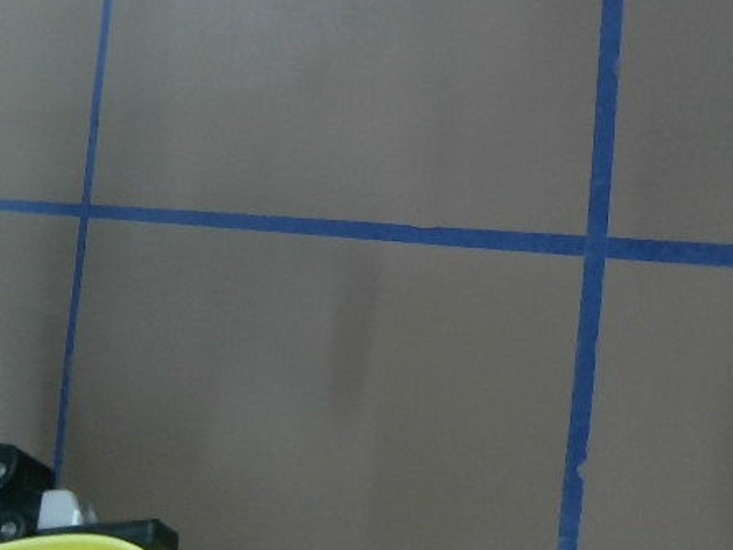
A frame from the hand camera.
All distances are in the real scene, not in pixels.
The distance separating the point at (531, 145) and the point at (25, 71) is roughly 443 mm.
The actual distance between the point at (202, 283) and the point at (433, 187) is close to 177 mm.
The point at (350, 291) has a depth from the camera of 420 mm.
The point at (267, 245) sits 455 mm from the camera.
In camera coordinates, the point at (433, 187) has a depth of 389 mm.
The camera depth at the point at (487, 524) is 372 mm.
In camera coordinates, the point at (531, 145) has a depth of 358 mm.
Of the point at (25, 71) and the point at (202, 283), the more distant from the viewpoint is the point at (25, 71).
